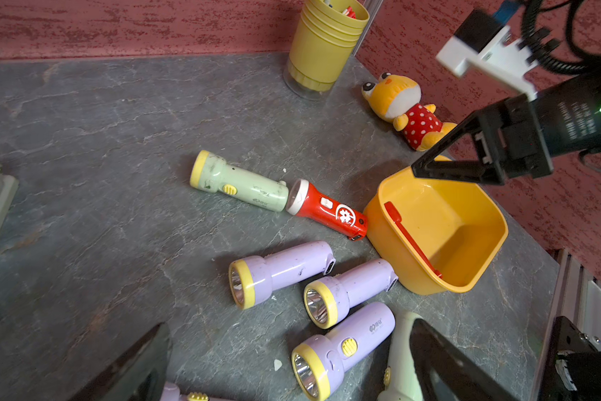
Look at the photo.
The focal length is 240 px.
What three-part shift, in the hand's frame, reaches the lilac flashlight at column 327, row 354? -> Right: 3.4 cm, down: 13.0 cm, forward: 7.2 cm
